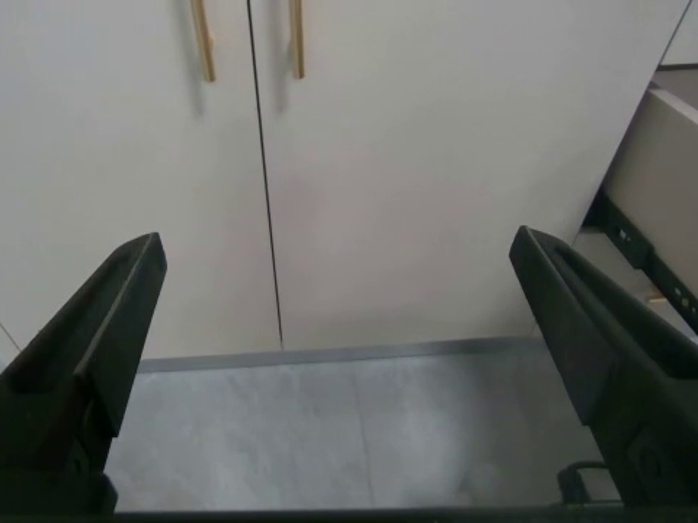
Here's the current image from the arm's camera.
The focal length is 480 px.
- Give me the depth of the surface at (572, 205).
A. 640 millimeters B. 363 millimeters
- A
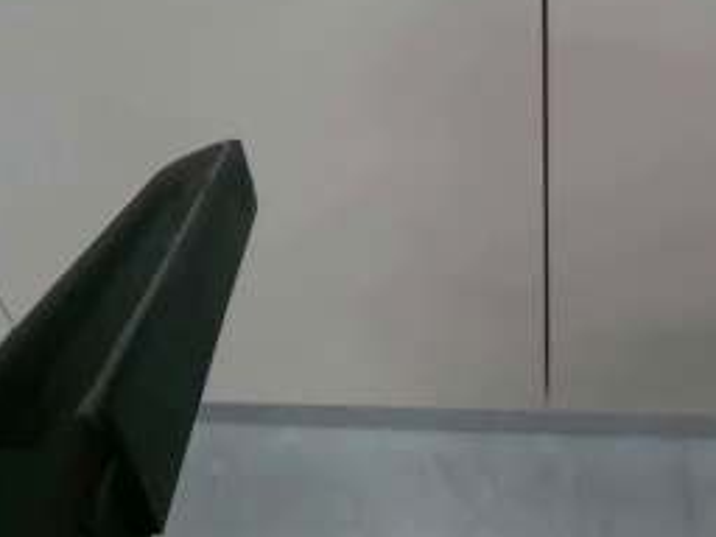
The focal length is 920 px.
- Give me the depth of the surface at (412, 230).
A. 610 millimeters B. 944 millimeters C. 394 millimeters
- A
